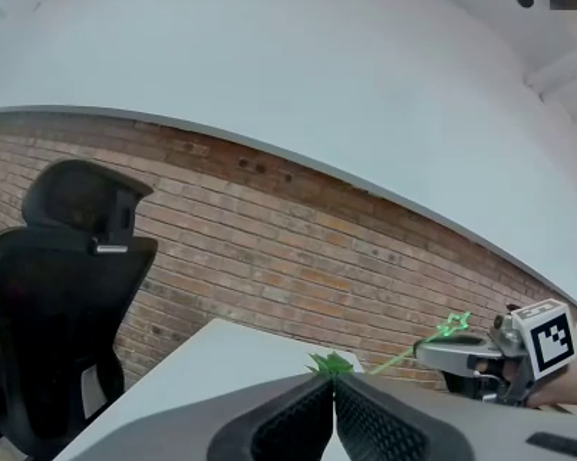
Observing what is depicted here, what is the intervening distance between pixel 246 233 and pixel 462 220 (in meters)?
0.93

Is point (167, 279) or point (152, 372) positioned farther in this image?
point (167, 279)

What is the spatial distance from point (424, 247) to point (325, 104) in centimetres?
76.2

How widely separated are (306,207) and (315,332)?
0.53m

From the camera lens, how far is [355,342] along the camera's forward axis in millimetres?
849

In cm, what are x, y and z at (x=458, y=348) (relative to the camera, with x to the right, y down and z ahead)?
(19.8, 13.7, 18.2)

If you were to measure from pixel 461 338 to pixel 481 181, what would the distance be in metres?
0.97

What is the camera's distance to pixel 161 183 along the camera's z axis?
0.89m

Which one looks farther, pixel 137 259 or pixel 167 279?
pixel 167 279

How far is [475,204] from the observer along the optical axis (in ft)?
2.52

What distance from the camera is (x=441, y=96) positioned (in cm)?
80.6

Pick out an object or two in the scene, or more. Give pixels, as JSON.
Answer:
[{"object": "black office chair", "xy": [69, 296]}]

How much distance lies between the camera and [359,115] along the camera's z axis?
0.79 meters

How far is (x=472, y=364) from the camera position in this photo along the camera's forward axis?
0.16 metres

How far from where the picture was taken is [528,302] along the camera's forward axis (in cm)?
88.0

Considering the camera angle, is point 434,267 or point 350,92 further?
point 434,267

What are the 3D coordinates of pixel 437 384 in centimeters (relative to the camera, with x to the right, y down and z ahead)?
(79.7, 84.0, 82.7)

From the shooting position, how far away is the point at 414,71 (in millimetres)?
813
